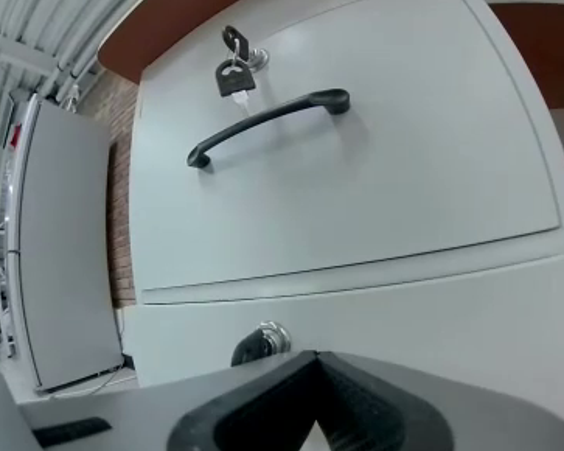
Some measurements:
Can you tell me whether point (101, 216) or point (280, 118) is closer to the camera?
point (280, 118)
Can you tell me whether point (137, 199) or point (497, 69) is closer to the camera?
point (497, 69)
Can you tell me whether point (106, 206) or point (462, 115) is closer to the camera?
point (462, 115)
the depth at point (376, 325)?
about 10.4cm
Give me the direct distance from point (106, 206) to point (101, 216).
about 16.6cm
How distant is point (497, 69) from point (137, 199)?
about 28.8cm
